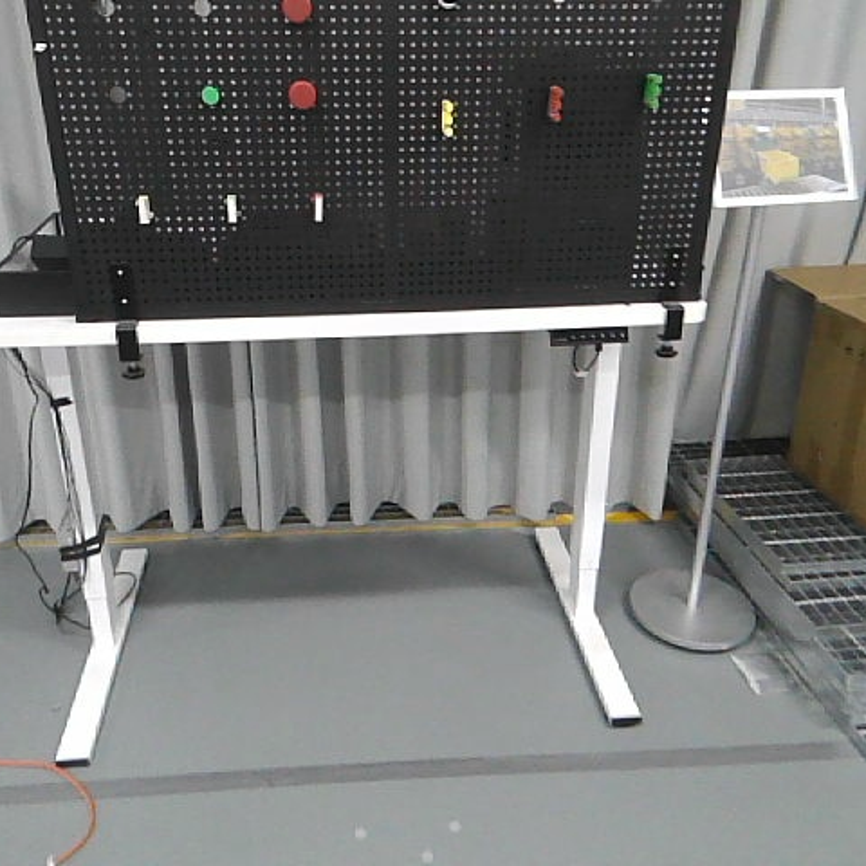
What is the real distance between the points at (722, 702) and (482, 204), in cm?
116.4
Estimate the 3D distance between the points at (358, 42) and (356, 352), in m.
0.991
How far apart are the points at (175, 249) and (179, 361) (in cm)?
89.0
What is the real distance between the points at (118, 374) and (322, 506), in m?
0.610
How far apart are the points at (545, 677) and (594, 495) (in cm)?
40.3
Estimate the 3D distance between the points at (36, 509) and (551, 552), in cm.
135.0
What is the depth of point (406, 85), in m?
1.268
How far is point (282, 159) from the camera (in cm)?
128.7
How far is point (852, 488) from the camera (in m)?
2.006
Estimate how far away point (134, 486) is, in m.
2.281
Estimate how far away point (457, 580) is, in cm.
221.4
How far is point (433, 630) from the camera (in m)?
1.995
